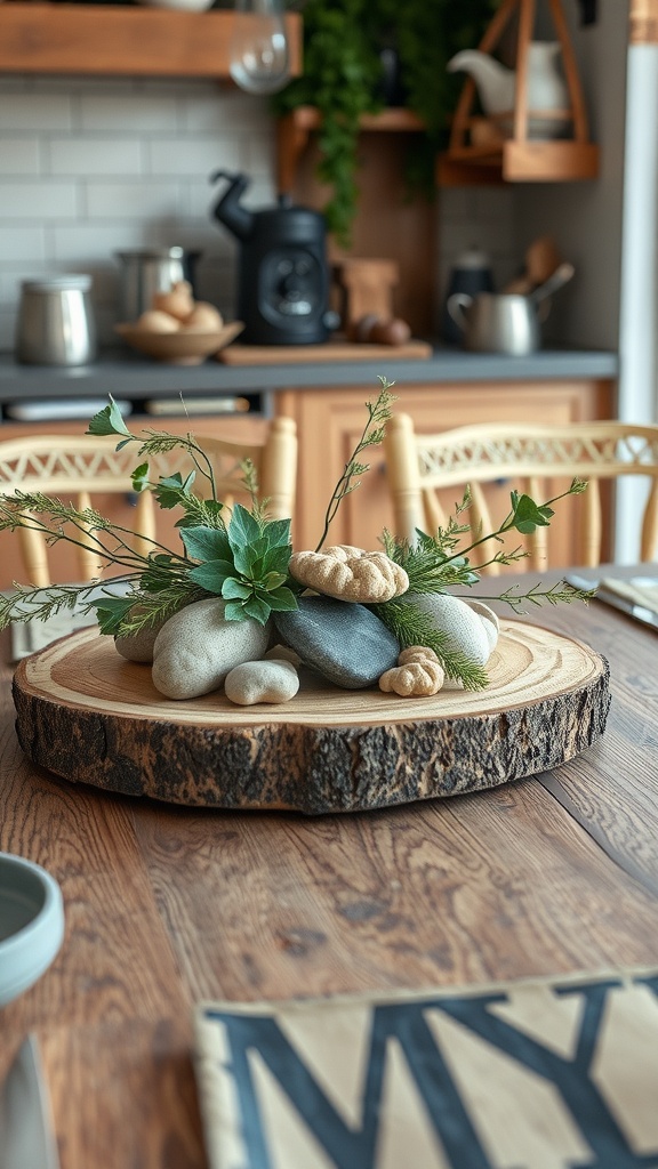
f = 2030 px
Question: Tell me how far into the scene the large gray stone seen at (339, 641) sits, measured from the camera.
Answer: ~1.49 m

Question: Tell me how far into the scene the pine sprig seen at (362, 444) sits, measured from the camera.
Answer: ~1.51 m

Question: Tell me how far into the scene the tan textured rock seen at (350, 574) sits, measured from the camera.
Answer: ~1.49 m

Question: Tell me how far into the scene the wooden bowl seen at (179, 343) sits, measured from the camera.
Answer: ~3.15 m

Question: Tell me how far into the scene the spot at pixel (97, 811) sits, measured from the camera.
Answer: ~1.47 m

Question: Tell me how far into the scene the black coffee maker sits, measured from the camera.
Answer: ~3.35 m

